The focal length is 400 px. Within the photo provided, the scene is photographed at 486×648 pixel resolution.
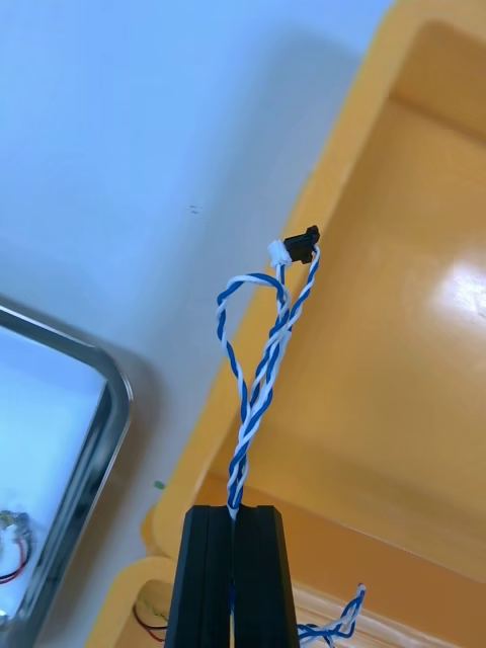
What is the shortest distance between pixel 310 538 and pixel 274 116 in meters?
0.27

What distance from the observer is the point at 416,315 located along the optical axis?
0.26m

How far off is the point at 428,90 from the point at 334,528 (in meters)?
0.28

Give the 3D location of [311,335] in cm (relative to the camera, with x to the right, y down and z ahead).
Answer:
(5.1, 0.8, 26.3)

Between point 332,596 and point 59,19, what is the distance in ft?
1.20

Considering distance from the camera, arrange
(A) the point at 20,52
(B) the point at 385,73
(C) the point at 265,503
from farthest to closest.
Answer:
(C) the point at 265,503
(A) the point at 20,52
(B) the point at 385,73

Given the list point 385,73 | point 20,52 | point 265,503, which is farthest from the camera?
point 265,503

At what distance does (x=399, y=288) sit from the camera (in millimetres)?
257

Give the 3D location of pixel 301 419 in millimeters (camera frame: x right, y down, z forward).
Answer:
(46, 66, 273)

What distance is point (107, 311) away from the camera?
0.26m

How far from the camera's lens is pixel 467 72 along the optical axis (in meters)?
0.20

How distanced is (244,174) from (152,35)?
95 millimetres

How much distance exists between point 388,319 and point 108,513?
0.24 metres

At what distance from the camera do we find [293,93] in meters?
0.24

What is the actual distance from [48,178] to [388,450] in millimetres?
286

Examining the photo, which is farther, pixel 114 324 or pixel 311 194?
pixel 114 324

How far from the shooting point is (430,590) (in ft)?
0.87

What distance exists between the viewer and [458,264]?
0.834ft

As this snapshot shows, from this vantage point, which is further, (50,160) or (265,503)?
(265,503)

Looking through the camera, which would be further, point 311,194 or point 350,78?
point 350,78

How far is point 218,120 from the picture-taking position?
23.9 cm

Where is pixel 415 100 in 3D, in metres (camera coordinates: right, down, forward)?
(0.106, -0.130, 0.230)

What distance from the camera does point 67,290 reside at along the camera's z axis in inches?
10.20
